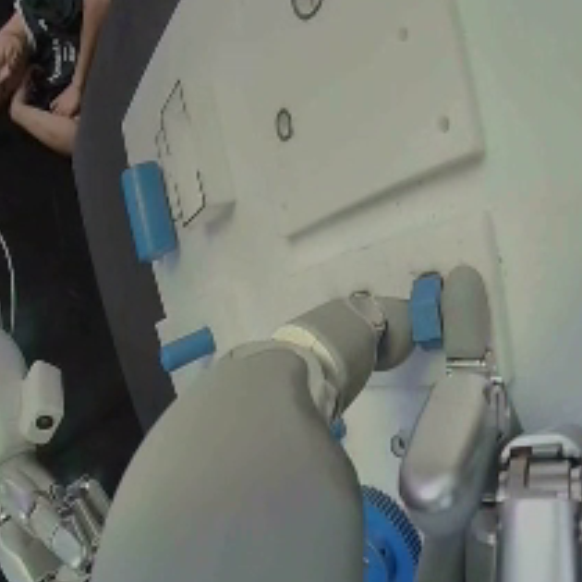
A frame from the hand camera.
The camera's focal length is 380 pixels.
Locate any board and estimate the distance from the camera (cm). Answer "can't see it" if you can't see it. Answer: column 425, row 34, 11.8 centimeters
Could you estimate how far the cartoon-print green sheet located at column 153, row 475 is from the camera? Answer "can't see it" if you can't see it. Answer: can't see it
